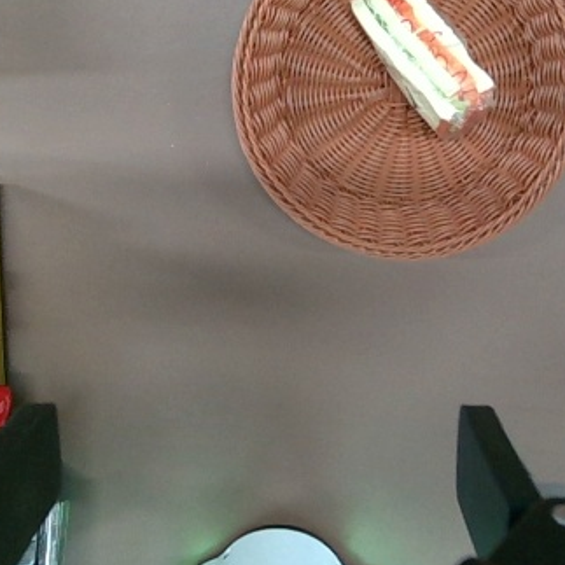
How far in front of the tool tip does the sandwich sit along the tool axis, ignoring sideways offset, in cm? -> About 36.5 cm.
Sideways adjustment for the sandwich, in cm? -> 9.7 cm right.
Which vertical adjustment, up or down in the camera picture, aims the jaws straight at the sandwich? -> Up.
